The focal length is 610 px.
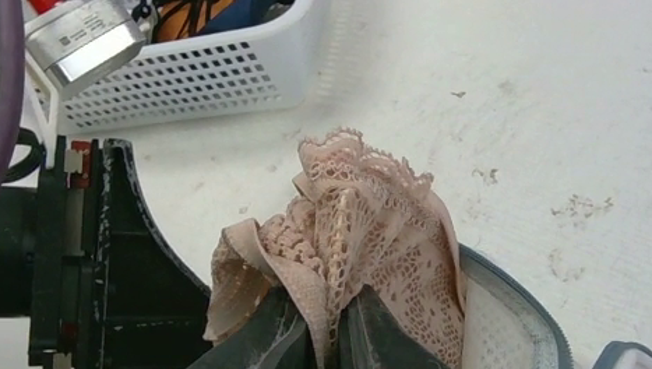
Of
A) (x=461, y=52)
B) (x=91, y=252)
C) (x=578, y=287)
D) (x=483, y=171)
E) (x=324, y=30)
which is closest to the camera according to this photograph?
(x=91, y=252)

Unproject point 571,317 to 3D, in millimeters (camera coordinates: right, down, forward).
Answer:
(140, 76, 338)

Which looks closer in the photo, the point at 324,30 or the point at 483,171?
the point at 483,171

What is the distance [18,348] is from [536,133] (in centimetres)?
41.5

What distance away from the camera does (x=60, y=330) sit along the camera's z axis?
22.7 cm

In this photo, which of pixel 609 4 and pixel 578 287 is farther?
pixel 609 4

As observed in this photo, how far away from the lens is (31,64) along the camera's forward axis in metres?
0.243

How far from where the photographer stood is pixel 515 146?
1.446 feet

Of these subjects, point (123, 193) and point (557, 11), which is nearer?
point (123, 193)

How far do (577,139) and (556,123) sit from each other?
2.2 centimetres

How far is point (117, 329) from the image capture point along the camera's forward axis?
241 millimetres

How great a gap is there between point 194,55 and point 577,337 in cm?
34.0

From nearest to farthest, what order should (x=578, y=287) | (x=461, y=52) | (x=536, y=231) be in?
(x=578, y=287) < (x=536, y=231) < (x=461, y=52)

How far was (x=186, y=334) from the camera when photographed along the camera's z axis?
0.256 metres

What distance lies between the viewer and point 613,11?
514mm

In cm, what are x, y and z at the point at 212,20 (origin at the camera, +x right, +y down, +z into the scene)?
(-9.6, -13.9, 52.8)

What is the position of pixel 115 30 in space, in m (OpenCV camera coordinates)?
(-0.086, -0.063, 0.252)

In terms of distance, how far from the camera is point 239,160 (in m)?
0.519

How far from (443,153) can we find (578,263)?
136 millimetres

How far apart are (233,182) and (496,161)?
0.687 ft

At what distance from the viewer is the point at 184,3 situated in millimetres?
627

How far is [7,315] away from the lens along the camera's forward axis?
0.240 meters

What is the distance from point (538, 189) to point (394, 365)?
1.140 feet
